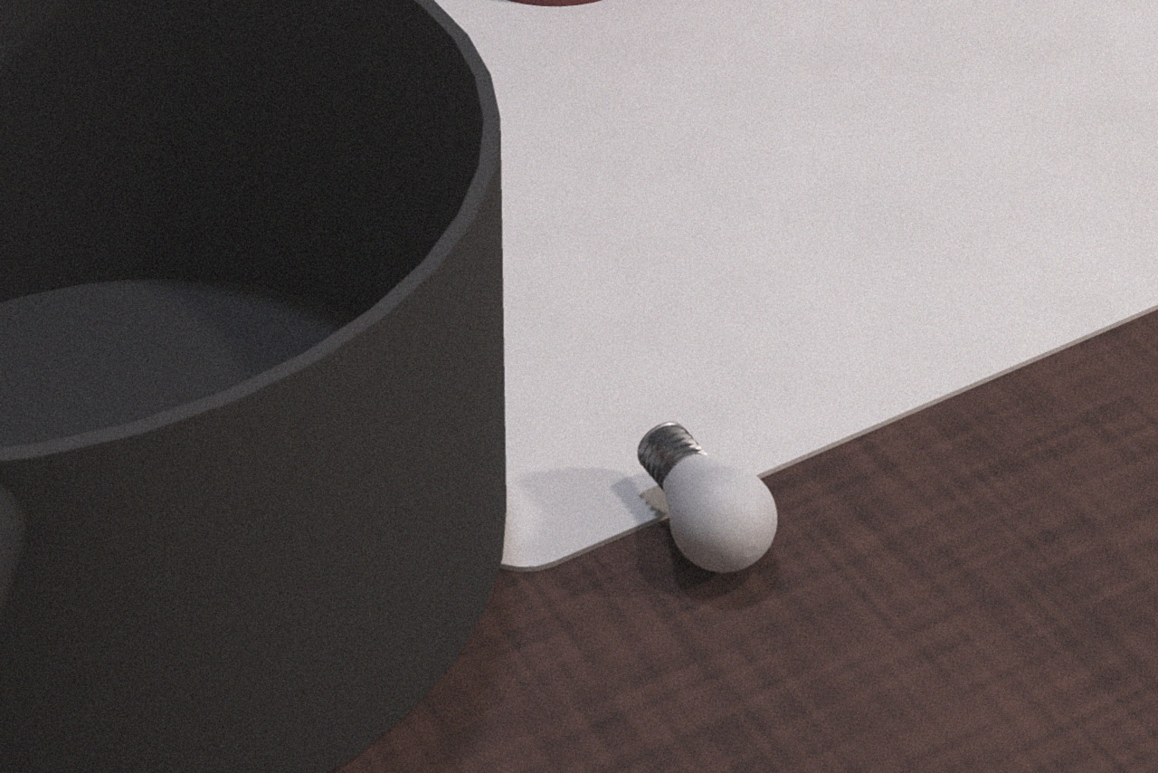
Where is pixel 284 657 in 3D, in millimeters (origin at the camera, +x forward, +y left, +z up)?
(355, 50, -46)

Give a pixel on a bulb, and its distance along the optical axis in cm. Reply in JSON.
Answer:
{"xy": [708, 501], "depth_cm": 40.5}

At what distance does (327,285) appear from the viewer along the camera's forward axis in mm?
475

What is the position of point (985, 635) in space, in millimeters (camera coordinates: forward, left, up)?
(406, -79, -48)

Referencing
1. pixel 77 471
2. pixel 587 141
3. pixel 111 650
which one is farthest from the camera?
pixel 587 141

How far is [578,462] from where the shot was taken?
0.443m

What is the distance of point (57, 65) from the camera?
451mm

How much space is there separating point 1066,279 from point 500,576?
159 millimetres

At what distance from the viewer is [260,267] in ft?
1.579

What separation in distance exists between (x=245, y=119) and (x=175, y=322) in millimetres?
51

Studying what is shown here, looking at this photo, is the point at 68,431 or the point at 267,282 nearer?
the point at 68,431

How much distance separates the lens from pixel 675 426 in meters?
0.428

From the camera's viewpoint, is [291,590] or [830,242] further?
[830,242]

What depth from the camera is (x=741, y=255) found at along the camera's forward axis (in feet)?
1.633

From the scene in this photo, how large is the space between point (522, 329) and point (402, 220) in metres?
0.047

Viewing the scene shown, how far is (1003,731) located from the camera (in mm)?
388

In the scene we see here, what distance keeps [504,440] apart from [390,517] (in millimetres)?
62

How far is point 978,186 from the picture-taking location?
0.518 metres
